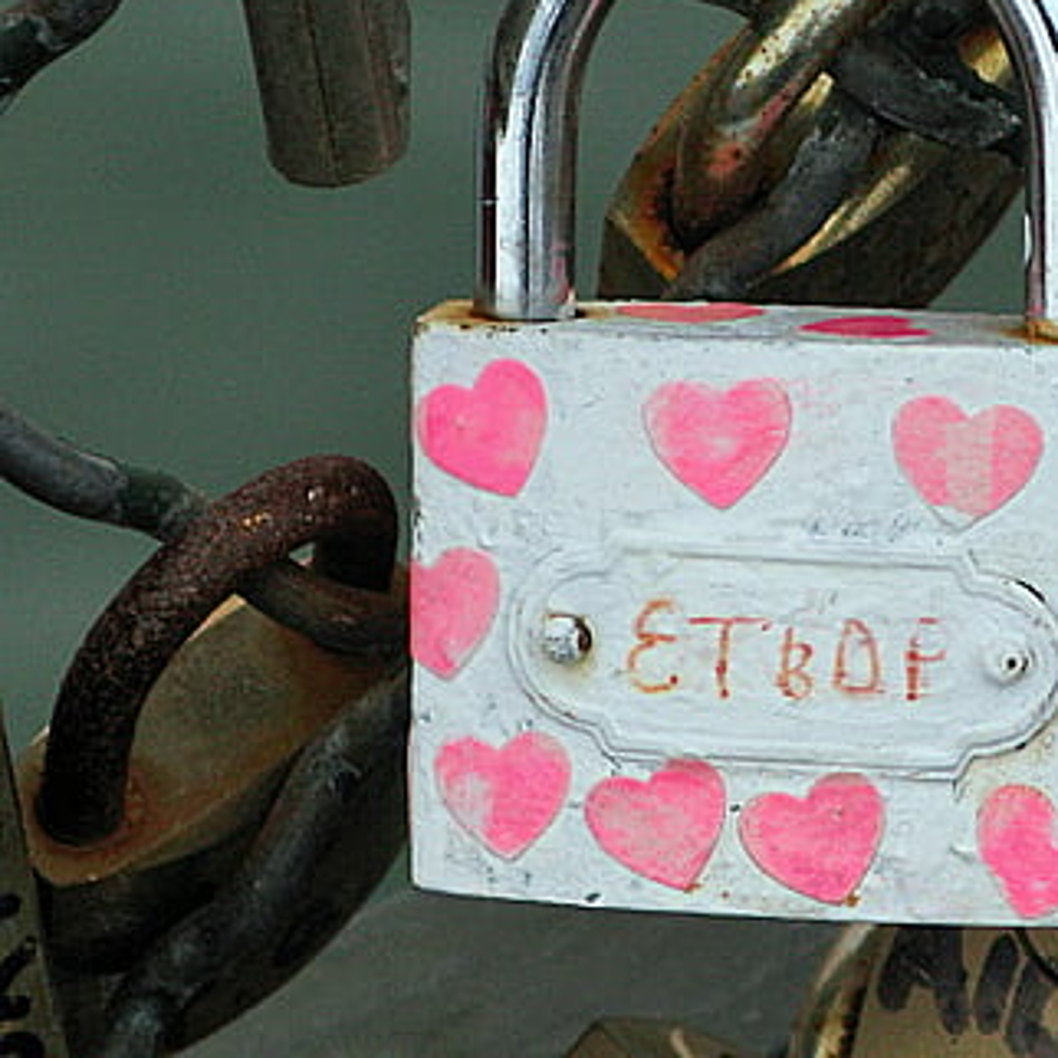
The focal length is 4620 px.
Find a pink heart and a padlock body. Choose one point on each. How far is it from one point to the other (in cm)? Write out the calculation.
Pink heart: pixel (717, 435), depth ≈ 35.3 cm
Padlock body: pixel (800, 612), depth ≈ 35.4 cm
Difference across the image ≈ 1.5 cm
Depth difference = 35.4 − 35.3 = 0.1 cm
Total distance = √(difference across the image² + depth difference²) = √(1.5² + 0.1²) = 1.5 cm
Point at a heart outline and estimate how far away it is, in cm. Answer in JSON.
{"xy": [1046, 849], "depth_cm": 35.7}
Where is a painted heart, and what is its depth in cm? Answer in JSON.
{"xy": [967, 455], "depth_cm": 35.1}
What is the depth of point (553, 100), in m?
0.36
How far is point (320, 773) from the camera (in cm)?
39.8
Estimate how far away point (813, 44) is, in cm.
35.7
